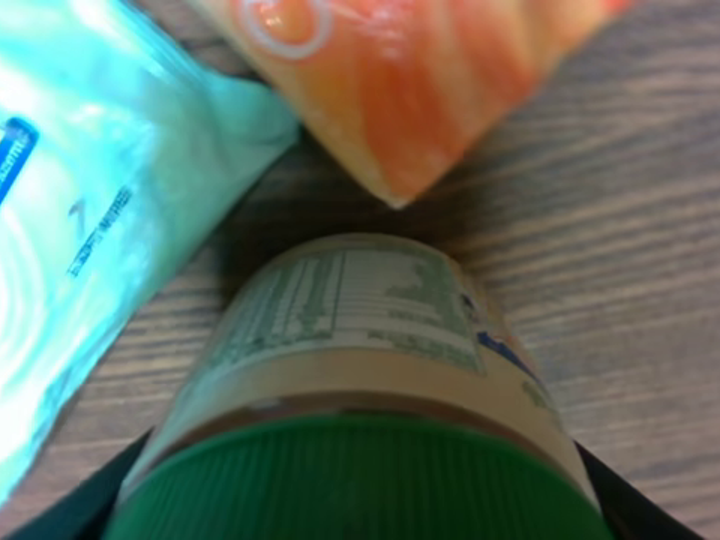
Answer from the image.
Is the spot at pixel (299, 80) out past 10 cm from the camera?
No.
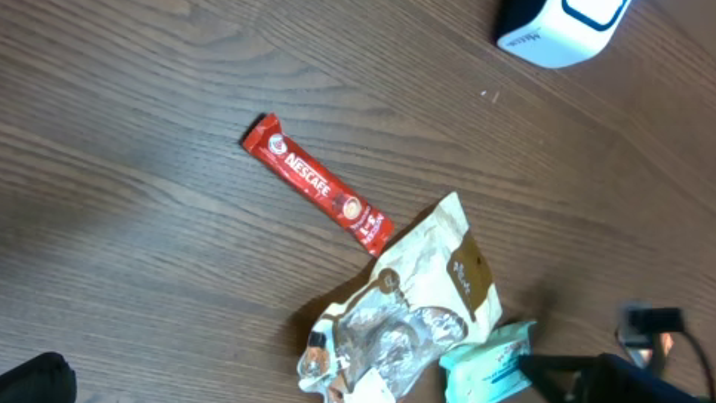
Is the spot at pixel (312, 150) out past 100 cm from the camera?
No.
